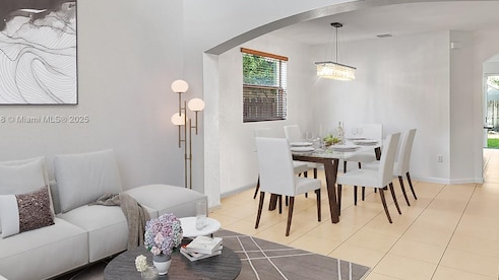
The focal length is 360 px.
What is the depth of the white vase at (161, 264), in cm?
210.4
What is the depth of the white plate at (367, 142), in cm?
530.5
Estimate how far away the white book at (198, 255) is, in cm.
232.0
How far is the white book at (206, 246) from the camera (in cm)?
236.1
